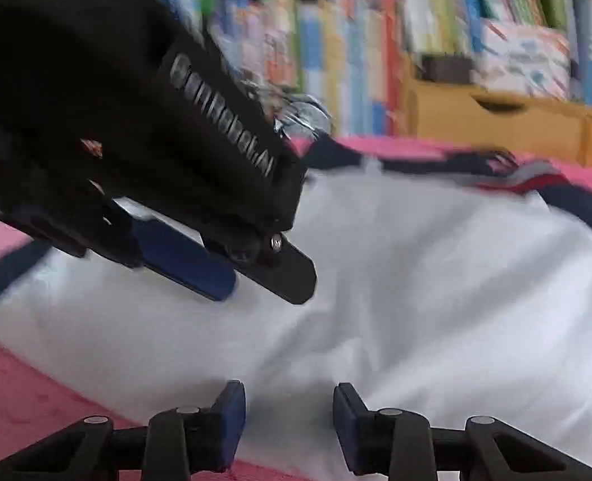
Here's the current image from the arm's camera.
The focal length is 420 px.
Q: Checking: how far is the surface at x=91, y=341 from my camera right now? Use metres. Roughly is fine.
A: Its depth is about 0.19 metres.
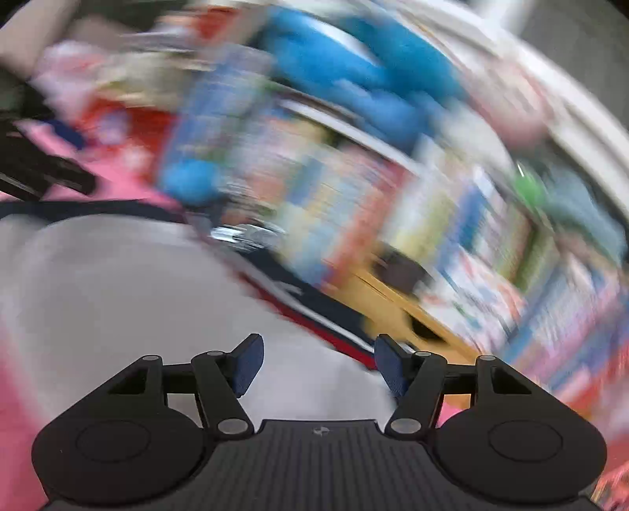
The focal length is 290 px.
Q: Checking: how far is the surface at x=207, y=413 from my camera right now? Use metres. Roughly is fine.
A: Its depth is about 0.06 metres.
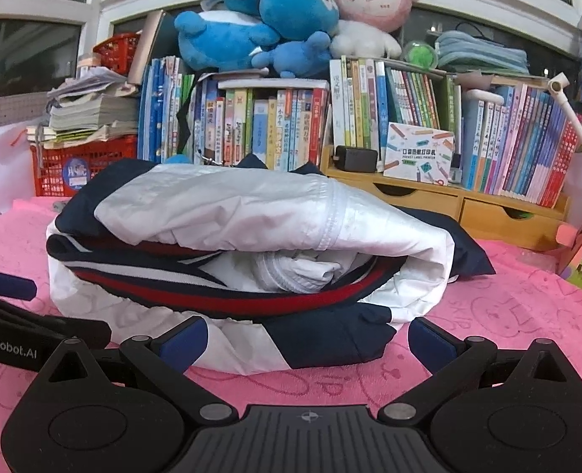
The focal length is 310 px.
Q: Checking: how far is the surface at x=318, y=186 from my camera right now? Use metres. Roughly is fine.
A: Its depth is about 0.23 metres.
